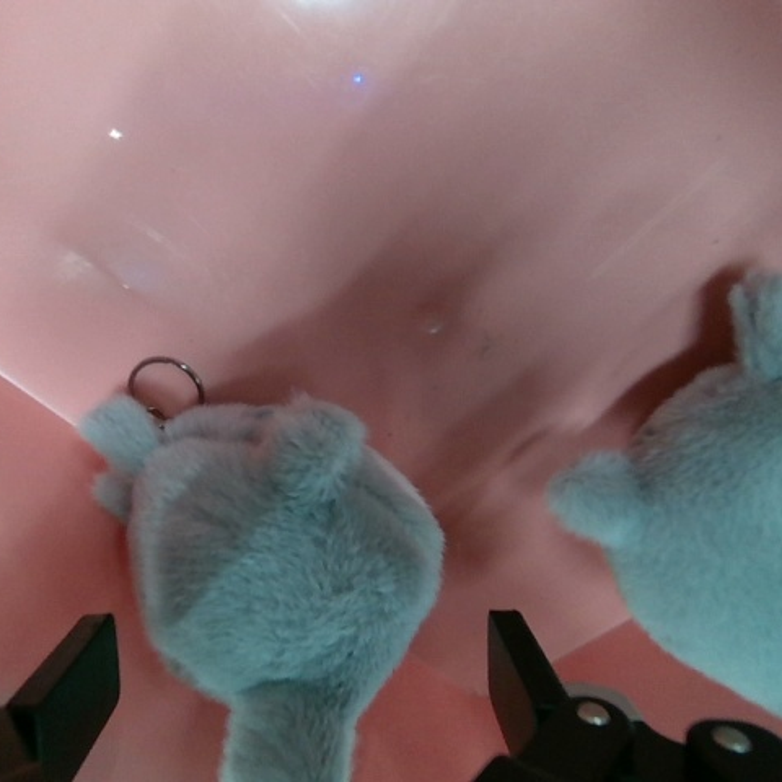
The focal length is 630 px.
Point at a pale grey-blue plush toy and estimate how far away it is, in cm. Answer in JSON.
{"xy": [287, 549], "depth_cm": 14.3}
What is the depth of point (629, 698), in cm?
22.7
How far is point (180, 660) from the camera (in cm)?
15.4
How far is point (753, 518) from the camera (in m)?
0.144
